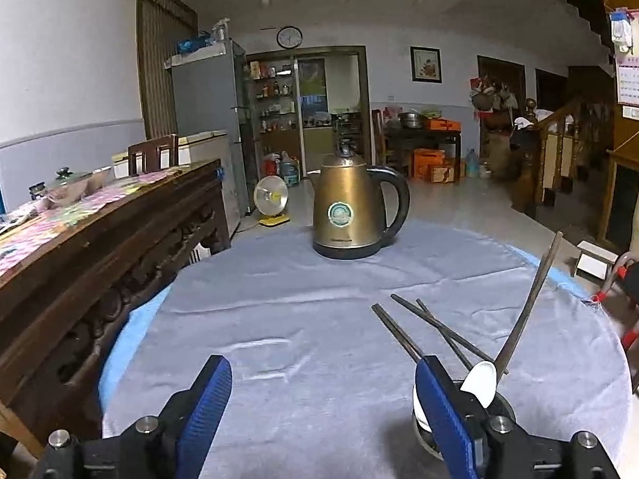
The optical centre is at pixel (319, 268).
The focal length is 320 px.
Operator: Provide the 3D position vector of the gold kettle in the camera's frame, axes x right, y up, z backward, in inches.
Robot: (2.3, 5.7, -25.5)
